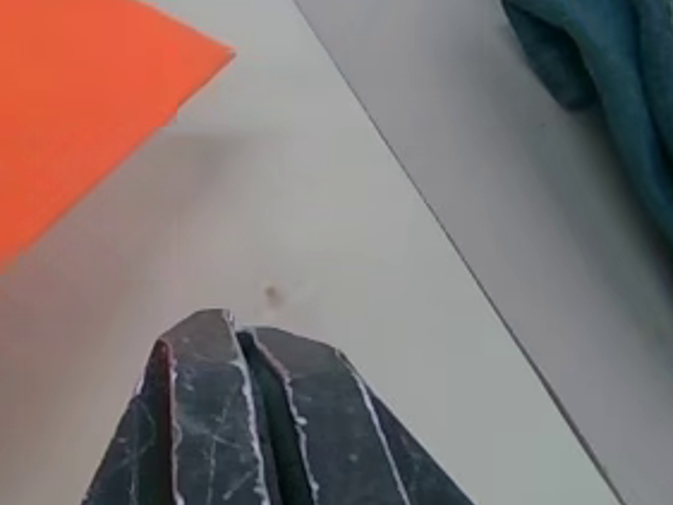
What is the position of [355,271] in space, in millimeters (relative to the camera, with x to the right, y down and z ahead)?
(5, 5, 261)

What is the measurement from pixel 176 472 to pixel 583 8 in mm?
300

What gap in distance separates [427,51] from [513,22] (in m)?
0.039

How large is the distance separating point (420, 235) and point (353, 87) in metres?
0.053

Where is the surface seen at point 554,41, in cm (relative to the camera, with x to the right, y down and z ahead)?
(7.4, -7.3, 34.0)

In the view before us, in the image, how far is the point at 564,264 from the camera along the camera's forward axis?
30.6cm

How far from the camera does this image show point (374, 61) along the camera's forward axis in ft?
1.008

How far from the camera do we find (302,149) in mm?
273

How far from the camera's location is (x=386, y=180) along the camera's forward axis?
0.932 feet

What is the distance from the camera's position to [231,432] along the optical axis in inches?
2.77

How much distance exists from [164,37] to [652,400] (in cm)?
18.9

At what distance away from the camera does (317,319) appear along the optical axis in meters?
0.246

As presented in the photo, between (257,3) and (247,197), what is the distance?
2.95 inches

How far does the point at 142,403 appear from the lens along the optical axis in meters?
0.075

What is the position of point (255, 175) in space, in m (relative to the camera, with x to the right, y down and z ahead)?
(-0.023, -0.021, 0.259)

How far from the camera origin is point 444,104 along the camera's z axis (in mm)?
314

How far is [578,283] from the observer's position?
0.305 m
